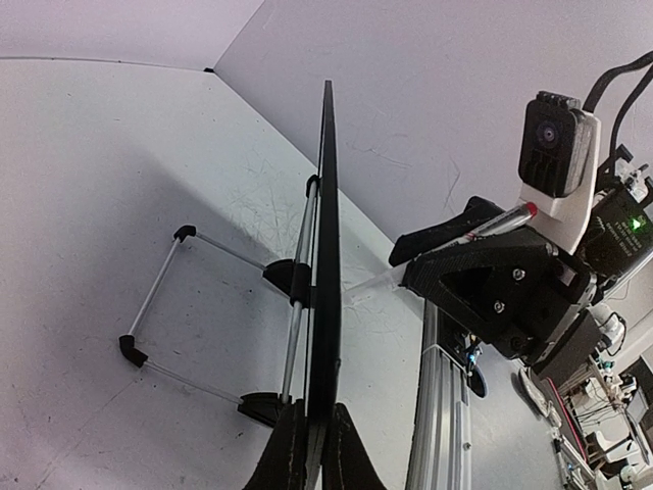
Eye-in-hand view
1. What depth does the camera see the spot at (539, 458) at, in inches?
About 20.9 in from the camera.
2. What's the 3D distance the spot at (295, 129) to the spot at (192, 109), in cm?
Best guess: 28.6 cm.
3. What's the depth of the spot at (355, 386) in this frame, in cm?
36.8 cm.
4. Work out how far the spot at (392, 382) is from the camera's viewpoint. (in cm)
The spot at (392, 382) sits about 41.7 cm away.
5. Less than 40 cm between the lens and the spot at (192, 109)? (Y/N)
N
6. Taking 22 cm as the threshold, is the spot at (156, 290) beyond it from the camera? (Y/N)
Y
